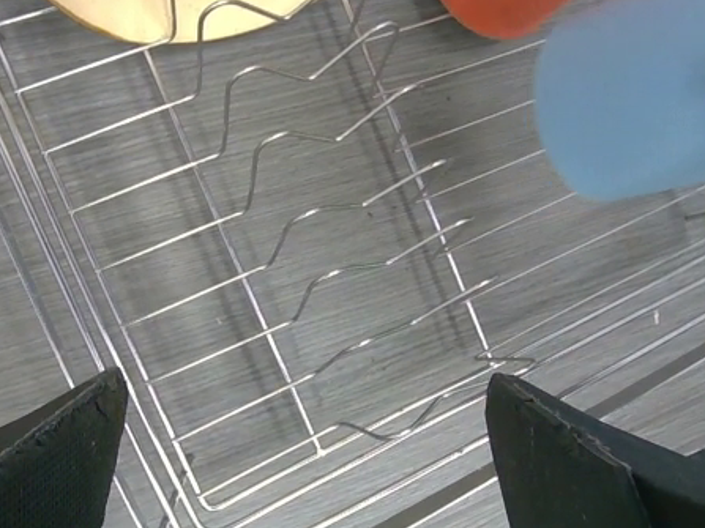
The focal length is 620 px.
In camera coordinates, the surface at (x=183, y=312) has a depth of 31.9cm.
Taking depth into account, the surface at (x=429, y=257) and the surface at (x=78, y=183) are 19.5cm apart.
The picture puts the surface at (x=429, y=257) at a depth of 36.4cm.
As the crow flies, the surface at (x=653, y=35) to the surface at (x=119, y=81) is 24.5cm.
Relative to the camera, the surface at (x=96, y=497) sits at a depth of 12.2cm.
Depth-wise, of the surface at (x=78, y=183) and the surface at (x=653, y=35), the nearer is the surface at (x=653, y=35).
